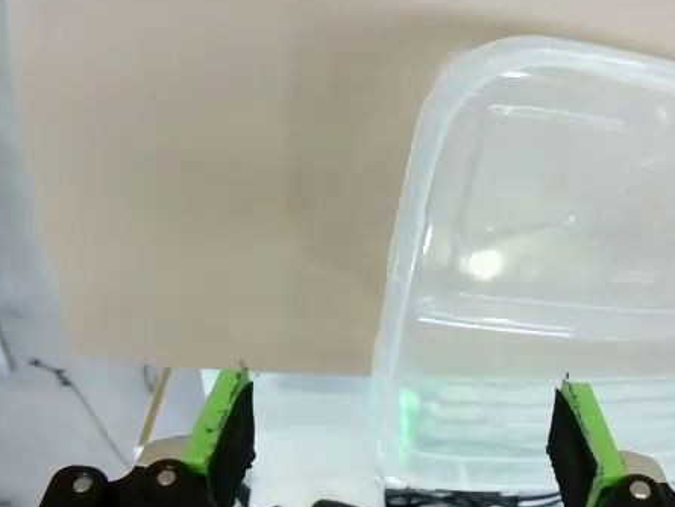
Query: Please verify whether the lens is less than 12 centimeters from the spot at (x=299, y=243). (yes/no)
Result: No.
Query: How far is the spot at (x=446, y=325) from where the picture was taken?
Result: Somewhere near 32.6 centimeters.
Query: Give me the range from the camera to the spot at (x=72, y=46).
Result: Roughly 24.7 centimeters.
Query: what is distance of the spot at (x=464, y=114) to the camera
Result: About 26.2 centimeters from the camera.
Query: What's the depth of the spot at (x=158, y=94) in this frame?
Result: Its depth is about 26.0 centimeters.
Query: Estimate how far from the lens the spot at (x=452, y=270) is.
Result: 30.7 centimeters, roughly.
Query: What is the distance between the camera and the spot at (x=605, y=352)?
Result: The depth is 33.7 centimeters.
